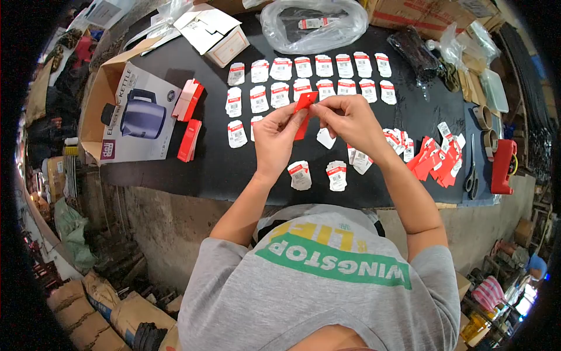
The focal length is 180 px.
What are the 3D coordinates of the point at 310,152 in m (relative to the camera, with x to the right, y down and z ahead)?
(0.043, -0.045, 0.394)

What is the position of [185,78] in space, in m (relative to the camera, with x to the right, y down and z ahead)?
(-0.313, -0.282, 0.411)

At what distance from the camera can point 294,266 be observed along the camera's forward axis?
8.02 inches

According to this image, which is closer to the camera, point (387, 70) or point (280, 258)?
point (280, 258)

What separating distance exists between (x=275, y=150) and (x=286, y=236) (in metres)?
0.124

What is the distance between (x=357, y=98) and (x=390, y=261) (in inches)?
9.19

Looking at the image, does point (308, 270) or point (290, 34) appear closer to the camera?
point (308, 270)

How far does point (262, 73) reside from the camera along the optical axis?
38.4 cm

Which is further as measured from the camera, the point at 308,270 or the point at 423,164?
the point at 423,164

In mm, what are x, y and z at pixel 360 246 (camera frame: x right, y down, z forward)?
(104, 108, 235)

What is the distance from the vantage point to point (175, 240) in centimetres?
136.7

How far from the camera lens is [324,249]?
0.757 feet

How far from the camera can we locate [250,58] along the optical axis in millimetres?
382

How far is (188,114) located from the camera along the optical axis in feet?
1.285

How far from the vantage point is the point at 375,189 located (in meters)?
0.391

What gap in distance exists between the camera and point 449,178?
1.171 ft

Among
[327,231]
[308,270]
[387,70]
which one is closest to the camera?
[308,270]

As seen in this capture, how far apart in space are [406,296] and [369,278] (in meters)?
0.061

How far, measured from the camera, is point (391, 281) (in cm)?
17.5

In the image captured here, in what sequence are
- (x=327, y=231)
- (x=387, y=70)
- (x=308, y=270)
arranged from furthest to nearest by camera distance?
(x=387, y=70)
(x=327, y=231)
(x=308, y=270)

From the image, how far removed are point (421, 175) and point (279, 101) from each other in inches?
15.75

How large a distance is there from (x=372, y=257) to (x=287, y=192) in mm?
239

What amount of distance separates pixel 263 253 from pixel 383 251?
17.4 centimetres
